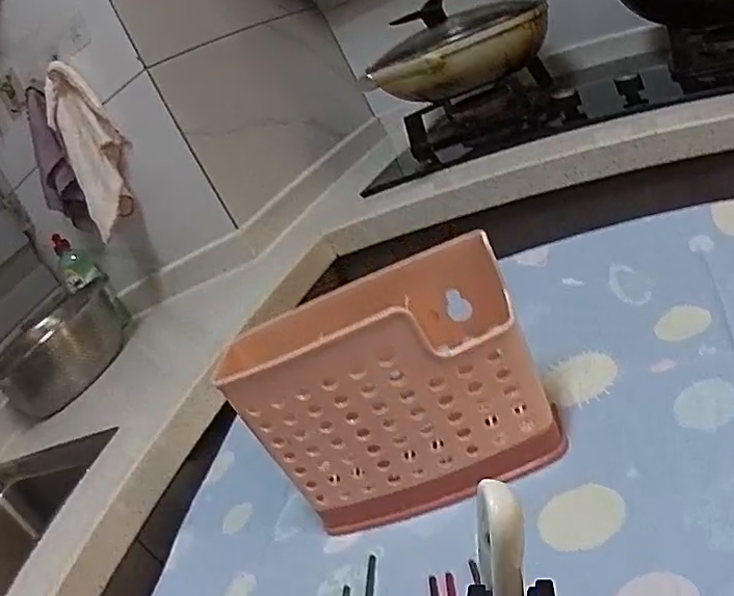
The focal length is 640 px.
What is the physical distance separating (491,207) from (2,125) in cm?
93.1

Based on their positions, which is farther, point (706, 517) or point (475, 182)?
point (475, 182)

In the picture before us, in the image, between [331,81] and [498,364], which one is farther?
[331,81]

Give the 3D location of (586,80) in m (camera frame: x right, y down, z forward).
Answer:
(0.366, -0.406, 1.068)

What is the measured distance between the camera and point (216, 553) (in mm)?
496

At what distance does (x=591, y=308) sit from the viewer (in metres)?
0.538

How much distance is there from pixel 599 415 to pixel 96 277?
3.317 ft

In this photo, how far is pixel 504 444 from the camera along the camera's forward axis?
39.8cm

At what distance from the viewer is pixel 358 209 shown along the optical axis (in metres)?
0.970

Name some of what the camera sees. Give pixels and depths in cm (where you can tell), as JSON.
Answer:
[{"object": "white ceramic spoon", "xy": [498, 549]}, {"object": "pink perforated holder", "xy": [393, 397], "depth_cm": 38.2}]

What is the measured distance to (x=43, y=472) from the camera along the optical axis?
0.793 m

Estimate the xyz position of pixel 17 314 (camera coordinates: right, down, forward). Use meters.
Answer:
(-0.686, -0.008, 1.129)

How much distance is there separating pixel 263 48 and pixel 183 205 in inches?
14.28

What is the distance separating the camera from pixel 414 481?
1.350 feet

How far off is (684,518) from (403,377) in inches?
7.14

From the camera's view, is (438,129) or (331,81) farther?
(331,81)

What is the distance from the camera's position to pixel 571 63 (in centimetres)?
120.7

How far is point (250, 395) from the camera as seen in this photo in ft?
1.298
